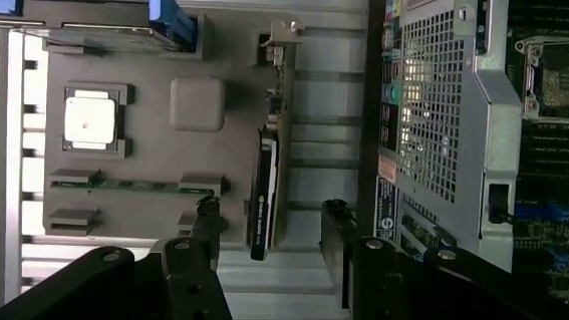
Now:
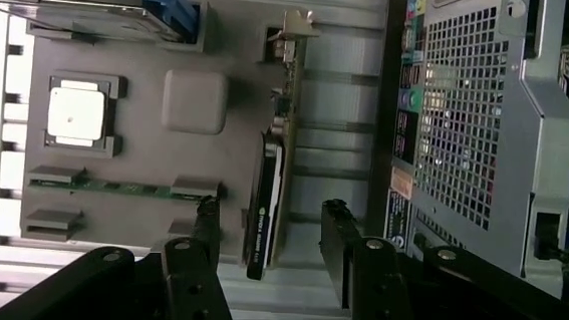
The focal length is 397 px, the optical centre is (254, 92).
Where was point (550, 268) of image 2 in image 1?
[502, 230]
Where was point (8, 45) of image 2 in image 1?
[24, 61]
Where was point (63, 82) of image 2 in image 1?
[77, 92]
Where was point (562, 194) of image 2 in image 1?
[509, 167]
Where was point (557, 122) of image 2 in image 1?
[502, 108]
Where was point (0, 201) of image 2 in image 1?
[23, 203]
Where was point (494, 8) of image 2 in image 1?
[452, 11]
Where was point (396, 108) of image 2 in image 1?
[380, 102]
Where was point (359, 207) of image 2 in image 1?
[351, 193]
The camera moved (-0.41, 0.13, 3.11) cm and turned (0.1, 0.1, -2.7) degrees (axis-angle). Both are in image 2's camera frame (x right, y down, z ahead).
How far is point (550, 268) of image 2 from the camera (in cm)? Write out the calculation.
Same point in image 1: (502, 230)
Lens distortion: small
Without the rotation = (502, 230) rotated by (-0.1, -0.1, 2.7) degrees = (494, 242)
Shift in x = 494 - 550 = -56 px
Pixels from centre = 494 - 254 = 240 px
Depth = (focal length * move right - pixels from centre * move ahead) / shift = (397 * (-0.41) - 240 * 3.11) / (-56) = (-162.77 - 746.4) / (-56) = -909.17 / (-56) = 16.2 cm
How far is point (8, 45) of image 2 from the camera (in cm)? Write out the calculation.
Same point in image 1: (24, 61)
Lens distortion: small
Without the rotation = (24, 61) rotated by (-0.1, -0.1, 2.7) degrees = (25, 51)
Shift in x = 25 - 8 = 17 px
Pixels from centre = 25 - 254 = -229 px
Depth = (focal length * move right - pixels from centre * move ahead) / shift = (397 * (-0.41) - (-229) * 3.11) / 17 = (-162.77 - (-712.19)) / 17 = 549.42 / 17 = 32.3 cm
